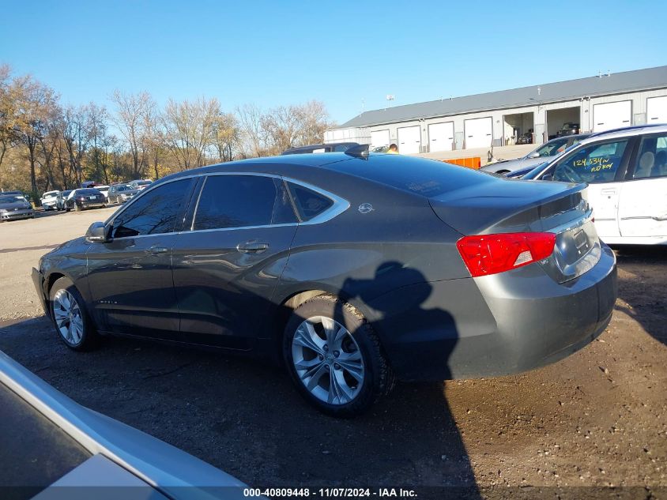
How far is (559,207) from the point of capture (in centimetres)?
316

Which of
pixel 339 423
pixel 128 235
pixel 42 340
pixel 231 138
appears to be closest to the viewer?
pixel 339 423

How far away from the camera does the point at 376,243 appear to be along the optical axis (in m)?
3.04

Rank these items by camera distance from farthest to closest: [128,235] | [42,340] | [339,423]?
1. [42,340]
2. [128,235]
3. [339,423]

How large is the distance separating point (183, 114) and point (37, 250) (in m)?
44.0

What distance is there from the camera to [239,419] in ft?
11.3

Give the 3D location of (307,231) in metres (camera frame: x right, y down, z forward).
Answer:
(-0.17, -0.12, 3.33)

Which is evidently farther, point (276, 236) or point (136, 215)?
point (136, 215)

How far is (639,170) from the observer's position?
645 cm

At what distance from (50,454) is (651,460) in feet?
9.24

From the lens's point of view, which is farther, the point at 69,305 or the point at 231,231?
the point at 69,305

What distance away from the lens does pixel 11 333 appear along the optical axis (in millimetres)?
5835

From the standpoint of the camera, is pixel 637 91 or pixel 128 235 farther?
pixel 637 91

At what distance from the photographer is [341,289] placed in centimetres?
310

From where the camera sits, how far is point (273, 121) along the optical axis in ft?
185

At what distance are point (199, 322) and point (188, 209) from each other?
2.96 ft

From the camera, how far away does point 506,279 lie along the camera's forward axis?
9.11 feet

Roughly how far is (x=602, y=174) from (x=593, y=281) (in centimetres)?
429

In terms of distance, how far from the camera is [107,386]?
13.7 ft

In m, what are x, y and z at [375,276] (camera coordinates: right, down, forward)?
(0.25, 0.15, 3.01)

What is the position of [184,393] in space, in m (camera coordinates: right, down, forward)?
(-1.14, 1.10, 3.92)

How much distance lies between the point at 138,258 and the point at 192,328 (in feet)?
2.65

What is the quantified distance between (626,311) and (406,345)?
10.00 ft
